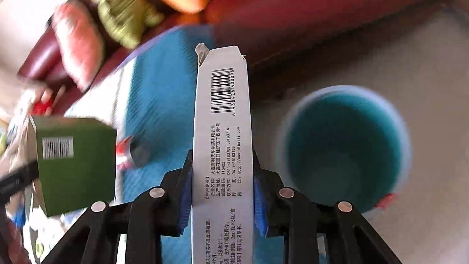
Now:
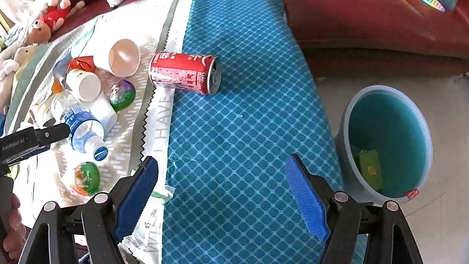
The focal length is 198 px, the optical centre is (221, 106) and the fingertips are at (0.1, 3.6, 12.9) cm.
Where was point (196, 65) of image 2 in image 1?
[121, 148]
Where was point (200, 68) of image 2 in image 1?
[123, 150]
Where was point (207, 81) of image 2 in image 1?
[132, 160]
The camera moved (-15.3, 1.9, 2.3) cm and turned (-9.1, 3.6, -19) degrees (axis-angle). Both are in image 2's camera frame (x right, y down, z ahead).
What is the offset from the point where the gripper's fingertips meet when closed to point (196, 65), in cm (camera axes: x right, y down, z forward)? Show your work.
In image 1: (121, 148)
Lens distortion: too large to triangulate
Estimated depth ≈ 24.5 cm
Right of the camera = (x - centre x) × depth / focal length = (196 - 221) × 24.5 / 198 = -3.1 cm
Down from the camera = (y - centre y) × depth / focal length = (65 - 106) × 24.5 / 198 = -5.1 cm
From the fingertips = (right, down, depth) - fingertips = (-3.1, -5.1, 24.5) - (0.1, 3.6, 12.9) = (-3.2, -8.7, 11.6) cm
Between the fingers? no
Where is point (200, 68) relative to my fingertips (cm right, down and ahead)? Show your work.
In image 1: (123, 150)
Lens distortion: too large to triangulate
Estimated depth ≈ 24.3 cm
Right of the camera = (x - centre x) × depth / focal length = (200 - 221) × 24.3 / 198 = -2.6 cm
Down from the camera = (y - centre y) × depth / focal length = (68 - 106) × 24.3 / 198 = -4.7 cm
From the fingertips = (right, down, depth) - fingertips = (-2.6, -4.7, 24.3) - (0.1, 3.6, 12.9) = (-2.7, -8.3, 11.4) cm
Between the fingers? no
